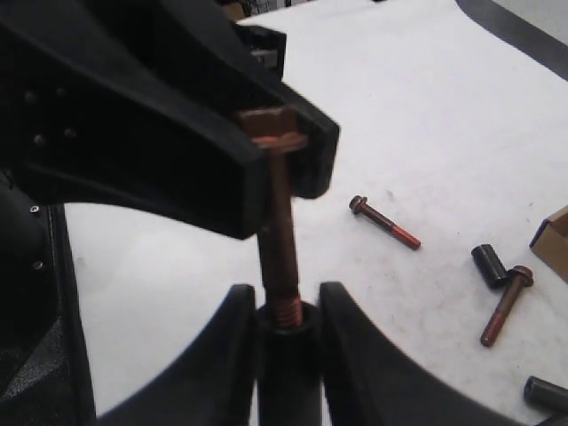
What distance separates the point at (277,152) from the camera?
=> Around 9.7 cm.
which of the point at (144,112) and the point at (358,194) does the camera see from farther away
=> The point at (358,194) is deeper.
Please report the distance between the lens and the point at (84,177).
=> Its depth is about 11.9 cm.
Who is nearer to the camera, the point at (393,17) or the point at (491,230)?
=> The point at (491,230), I think.
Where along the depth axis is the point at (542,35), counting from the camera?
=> The camera is 61.2 cm from the point at (542,35).
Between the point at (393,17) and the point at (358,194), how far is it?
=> Estimated: 36.4 cm.
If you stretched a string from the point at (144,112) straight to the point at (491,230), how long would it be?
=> I get 38.3 cm.
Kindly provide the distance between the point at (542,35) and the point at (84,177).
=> approx 68.0 cm
